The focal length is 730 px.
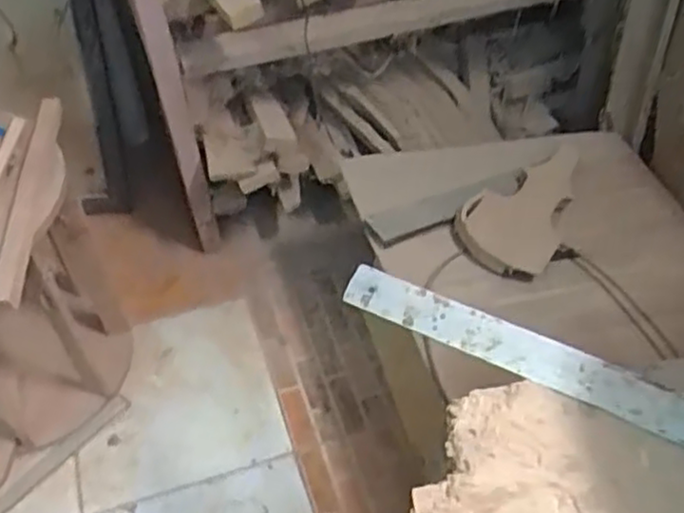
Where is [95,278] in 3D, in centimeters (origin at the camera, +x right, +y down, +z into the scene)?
(-51.2, 4.6, 151.2)

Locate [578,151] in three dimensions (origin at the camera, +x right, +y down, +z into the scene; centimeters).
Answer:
(46.7, -20.8, 144.1)

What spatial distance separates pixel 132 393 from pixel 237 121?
2.008 ft

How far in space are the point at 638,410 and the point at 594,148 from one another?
0.938m

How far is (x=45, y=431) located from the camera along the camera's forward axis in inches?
56.01

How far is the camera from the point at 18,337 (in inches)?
57.63

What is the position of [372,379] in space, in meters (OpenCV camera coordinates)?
(0.065, 0.259, 1.533)

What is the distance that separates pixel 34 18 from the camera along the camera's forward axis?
1426 millimetres

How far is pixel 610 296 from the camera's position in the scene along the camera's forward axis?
4.083 feet

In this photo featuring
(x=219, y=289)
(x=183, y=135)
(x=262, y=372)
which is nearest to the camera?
(x=183, y=135)

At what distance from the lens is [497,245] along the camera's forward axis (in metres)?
1.254

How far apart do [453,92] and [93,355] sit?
37.47 inches

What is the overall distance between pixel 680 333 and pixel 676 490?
664 mm

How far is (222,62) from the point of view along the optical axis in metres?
1.375

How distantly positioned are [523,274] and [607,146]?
447 millimetres

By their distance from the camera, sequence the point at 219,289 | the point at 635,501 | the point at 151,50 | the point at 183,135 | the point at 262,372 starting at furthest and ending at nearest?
the point at 219,289 → the point at 262,372 → the point at 183,135 → the point at 151,50 → the point at 635,501

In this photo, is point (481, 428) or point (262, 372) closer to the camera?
point (481, 428)

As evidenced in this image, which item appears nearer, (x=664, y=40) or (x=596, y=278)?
(x=596, y=278)

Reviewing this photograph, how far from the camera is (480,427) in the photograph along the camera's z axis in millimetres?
657

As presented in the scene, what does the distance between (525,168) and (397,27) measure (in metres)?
0.374

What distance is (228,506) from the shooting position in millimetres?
1341

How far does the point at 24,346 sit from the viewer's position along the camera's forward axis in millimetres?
1465

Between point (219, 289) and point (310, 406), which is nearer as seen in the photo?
point (310, 406)
